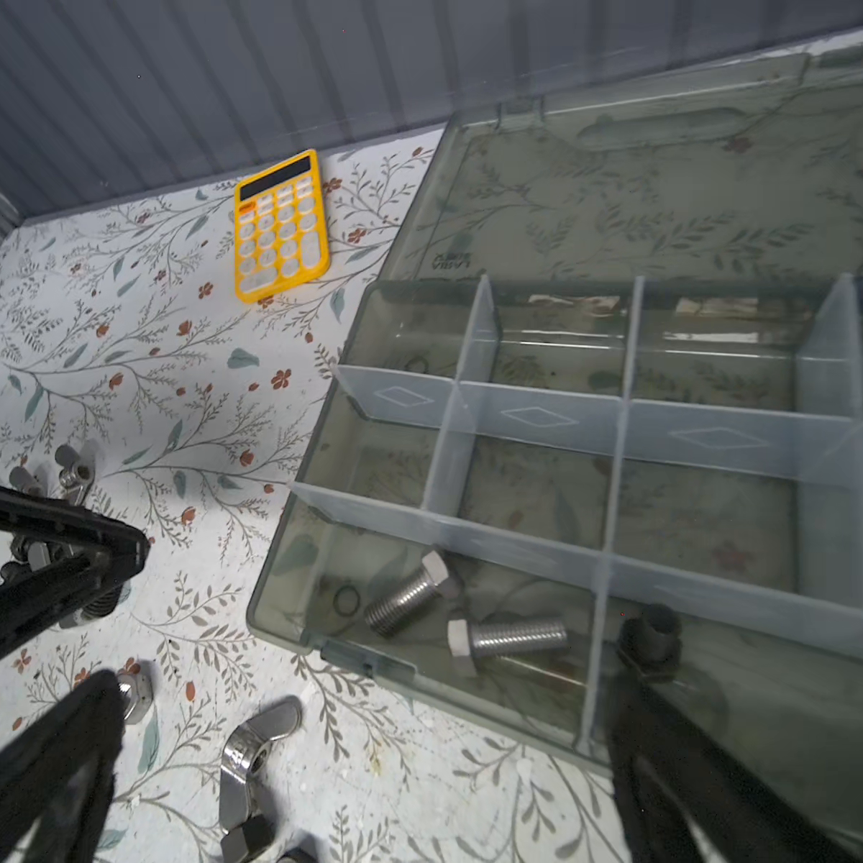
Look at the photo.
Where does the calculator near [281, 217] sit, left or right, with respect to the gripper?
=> Should be left.
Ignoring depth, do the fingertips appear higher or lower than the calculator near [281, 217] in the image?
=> In the image, the fingertips appear lower than the calculator near [281, 217].
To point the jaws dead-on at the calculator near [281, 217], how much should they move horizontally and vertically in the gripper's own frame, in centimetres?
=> Go 6.7 centimetres left and 4.5 centimetres up.
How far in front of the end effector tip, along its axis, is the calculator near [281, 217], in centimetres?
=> 38.9 centimetres more.
